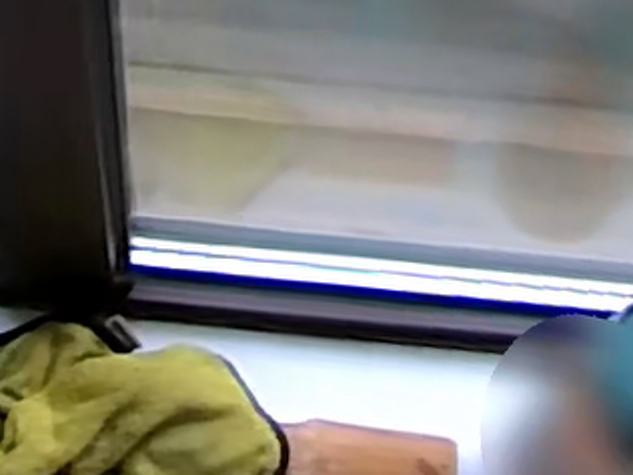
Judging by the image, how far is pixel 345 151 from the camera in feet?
2.48

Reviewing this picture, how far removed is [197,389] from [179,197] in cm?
14.5

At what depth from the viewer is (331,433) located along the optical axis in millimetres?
660

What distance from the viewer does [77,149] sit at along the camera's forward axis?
51.5cm

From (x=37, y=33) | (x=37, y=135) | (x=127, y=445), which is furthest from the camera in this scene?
(x=127, y=445)

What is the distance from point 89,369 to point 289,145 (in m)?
0.20

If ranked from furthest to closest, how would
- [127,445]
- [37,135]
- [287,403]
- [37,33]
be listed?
[287,403] → [127,445] → [37,135] → [37,33]

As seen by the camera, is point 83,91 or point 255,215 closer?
point 83,91

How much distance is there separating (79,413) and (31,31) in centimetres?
26.0

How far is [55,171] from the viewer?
0.54 m

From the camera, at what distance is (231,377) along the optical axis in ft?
2.15

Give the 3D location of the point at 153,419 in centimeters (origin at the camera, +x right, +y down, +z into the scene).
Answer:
(-8.9, 9.9, 62.4)

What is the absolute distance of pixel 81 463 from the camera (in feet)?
2.03

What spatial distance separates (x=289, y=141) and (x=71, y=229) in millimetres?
201

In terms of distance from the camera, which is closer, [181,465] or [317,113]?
[181,465]

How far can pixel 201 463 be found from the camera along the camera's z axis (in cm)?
63.6

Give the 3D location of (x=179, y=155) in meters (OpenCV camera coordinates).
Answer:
(-0.088, -0.052, 0.727)

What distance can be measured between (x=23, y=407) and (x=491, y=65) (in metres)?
0.41

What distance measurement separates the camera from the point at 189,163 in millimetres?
730

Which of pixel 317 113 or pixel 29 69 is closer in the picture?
pixel 29 69

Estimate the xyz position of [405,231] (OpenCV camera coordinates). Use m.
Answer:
(0.057, -0.004, 0.763)

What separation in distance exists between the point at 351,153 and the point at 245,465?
0.22m

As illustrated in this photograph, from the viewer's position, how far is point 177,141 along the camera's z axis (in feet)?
2.38
